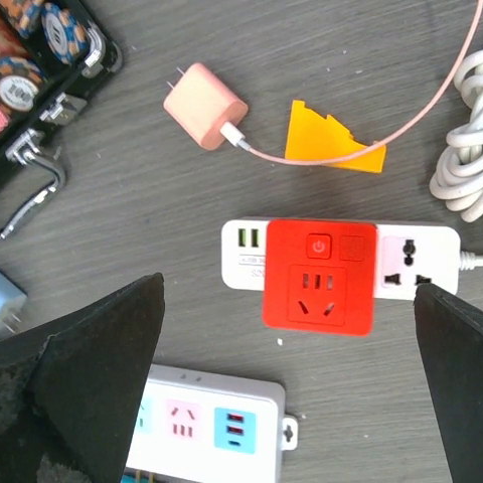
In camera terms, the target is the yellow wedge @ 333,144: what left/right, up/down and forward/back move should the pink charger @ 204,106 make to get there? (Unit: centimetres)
right by 8.6 cm, down by 3.0 cm and back by 1.7 cm

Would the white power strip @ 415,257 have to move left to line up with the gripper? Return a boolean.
true

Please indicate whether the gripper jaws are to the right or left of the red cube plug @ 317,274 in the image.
left

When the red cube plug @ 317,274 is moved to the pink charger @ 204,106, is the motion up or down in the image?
up

